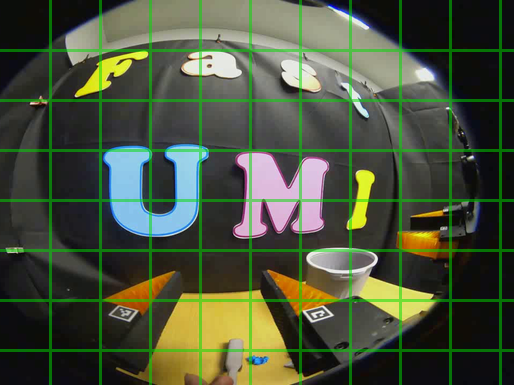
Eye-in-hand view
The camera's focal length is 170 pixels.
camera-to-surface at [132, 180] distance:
391 millimeters.
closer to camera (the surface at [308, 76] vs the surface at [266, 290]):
The surface at [266, 290].
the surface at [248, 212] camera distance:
532 millimeters.
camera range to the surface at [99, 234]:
356 millimeters.
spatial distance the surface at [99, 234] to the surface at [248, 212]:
507 millimeters.
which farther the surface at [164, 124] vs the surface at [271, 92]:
The surface at [271, 92].
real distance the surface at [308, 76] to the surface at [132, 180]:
985 millimeters.
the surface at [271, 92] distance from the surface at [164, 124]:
450 millimeters.
